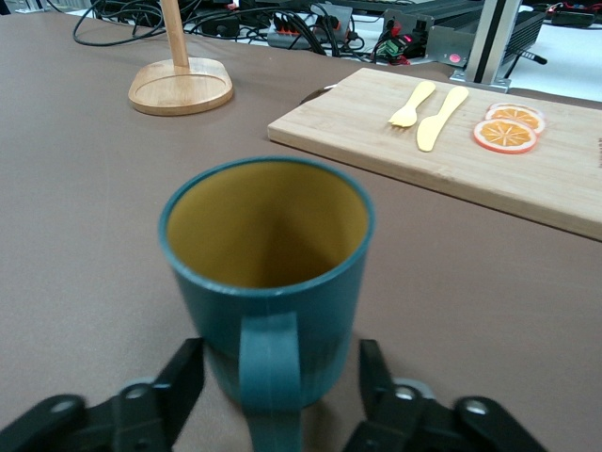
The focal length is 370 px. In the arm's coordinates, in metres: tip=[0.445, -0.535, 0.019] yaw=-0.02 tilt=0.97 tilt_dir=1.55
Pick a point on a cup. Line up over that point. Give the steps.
Cup: at (264, 235)
Where the gripper would land: (283, 397)
Offset right in the picture ~ -0.009 m
Offset up in the picture ~ 0.056 m
Picture right, in the arm's axes = (cos(yaw), sin(yaw)) = (cos(-0.02), sin(-0.02)) = (1.000, -0.020)
Picture up, in the arm's axes = (-sin(yaw), cos(yaw)) = (0.020, 1.000)
Move = offset right * picture right + offset up * picture up = -0.009 * (1.000, -0.020) + 0.056 * (0.020, 1.000) = (-0.008, 0.056) m
Target = tip + move = (0.445, -0.535) + (-0.008, 0.056) = (0.437, -0.479) m
Distance to move = sqrt((-0.008)**2 + 0.056**2) = 0.057 m
Lined up to begin with (within 0.02 m)? 0.057 >= 0.02, so no
